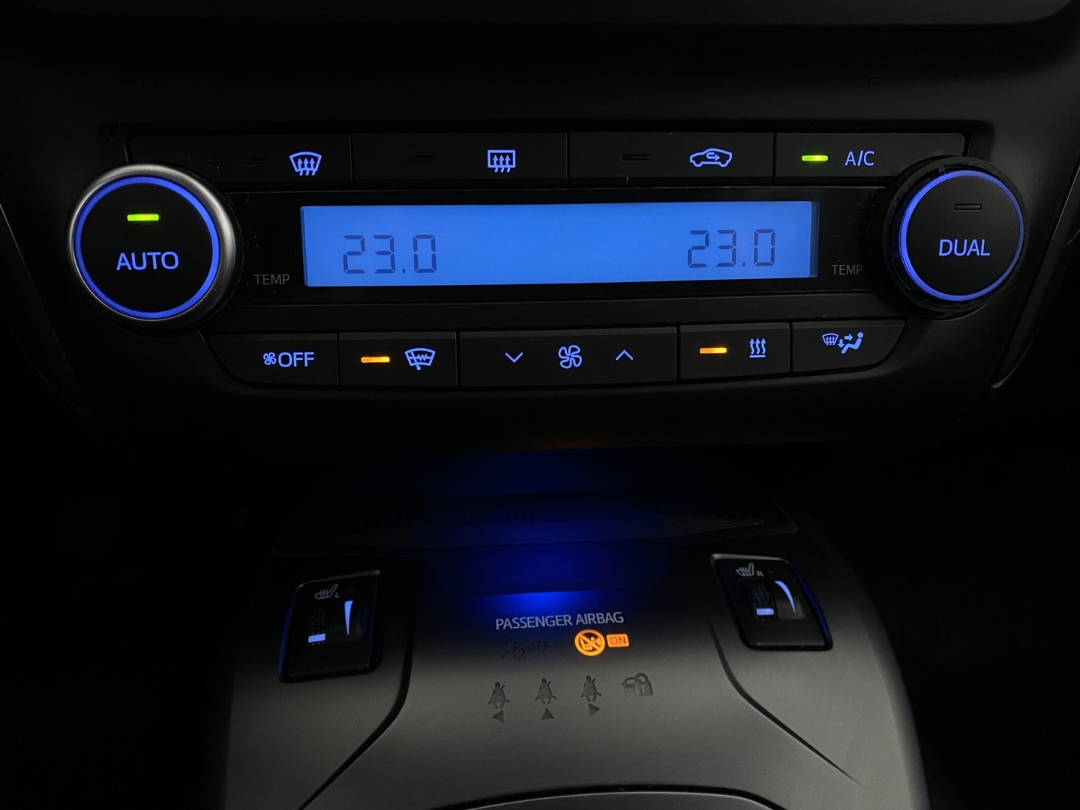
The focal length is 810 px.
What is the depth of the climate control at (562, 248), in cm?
20.2
